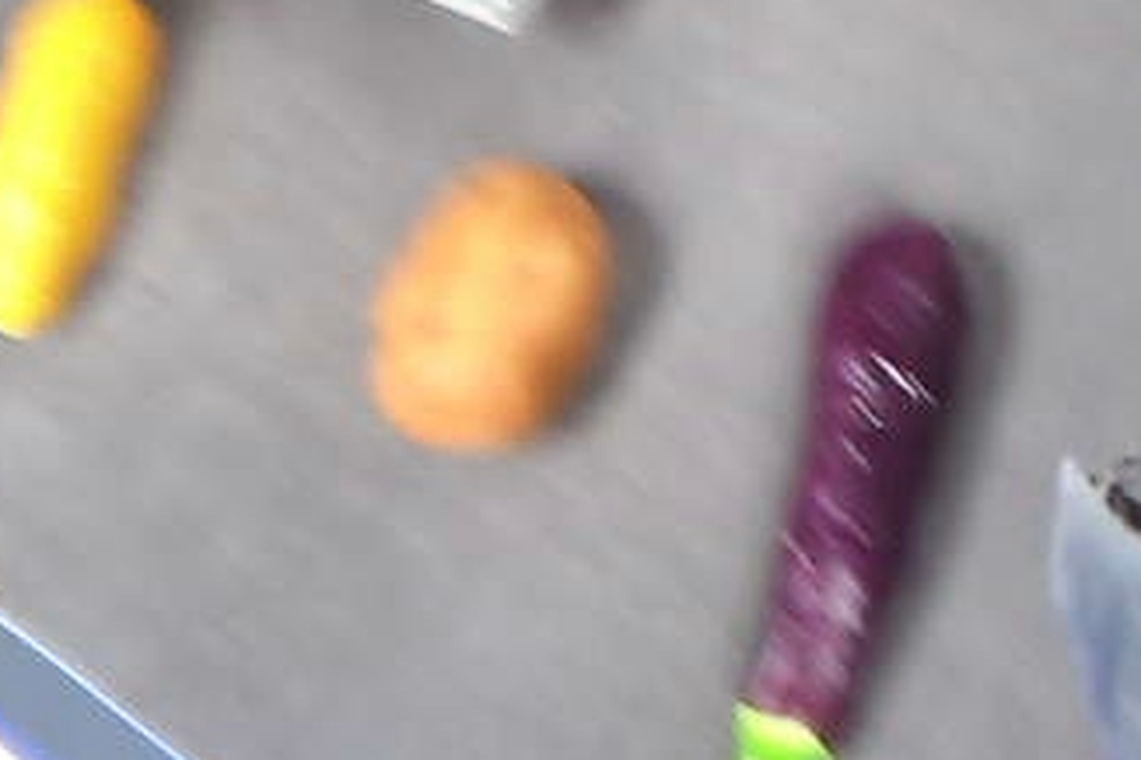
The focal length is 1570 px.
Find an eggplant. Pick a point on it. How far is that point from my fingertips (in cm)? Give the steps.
Where the fingertips would meet: at (534, 517), depth ≈ 13.4 cm
Eggplant: at (859, 460), depth ≈ 42.1 cm
Ahead = object depth − fingertip depth = 42.1 − 13.4 = 28.7 cm
Right of the fingertips ≈ 8.6 cm
Down from the fingertips ≈ 4.0 cm
Straight-line distance = √(ahead² + right² + down²) = √(28.7² + 8.6² + 4.0²) = 30.2 cm
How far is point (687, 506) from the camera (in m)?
0.470
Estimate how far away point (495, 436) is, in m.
0.466
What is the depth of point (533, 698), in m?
0.463
